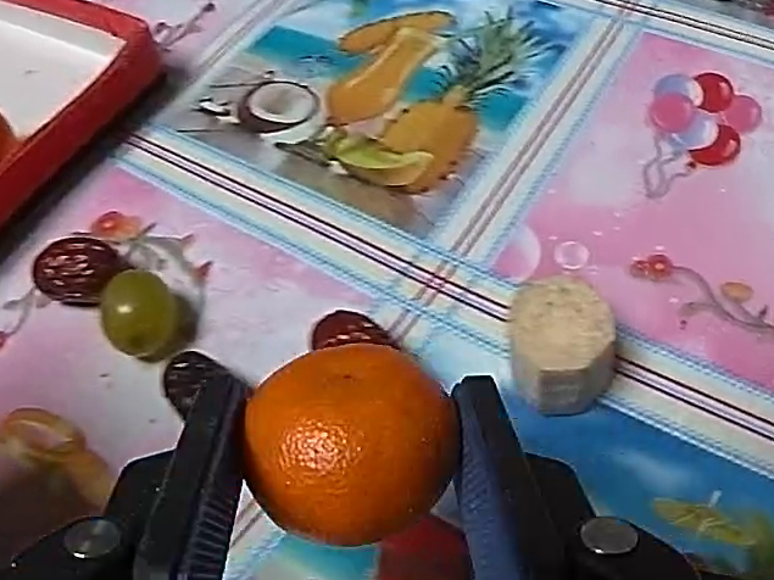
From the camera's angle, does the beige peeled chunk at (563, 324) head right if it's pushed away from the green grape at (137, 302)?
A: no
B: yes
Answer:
B
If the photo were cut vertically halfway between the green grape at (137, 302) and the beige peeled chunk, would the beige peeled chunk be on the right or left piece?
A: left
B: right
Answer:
B
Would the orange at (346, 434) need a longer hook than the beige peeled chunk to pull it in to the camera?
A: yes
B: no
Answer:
B
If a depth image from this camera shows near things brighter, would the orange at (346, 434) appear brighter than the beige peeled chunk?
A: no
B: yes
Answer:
B
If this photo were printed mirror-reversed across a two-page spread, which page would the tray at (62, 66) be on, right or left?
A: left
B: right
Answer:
B
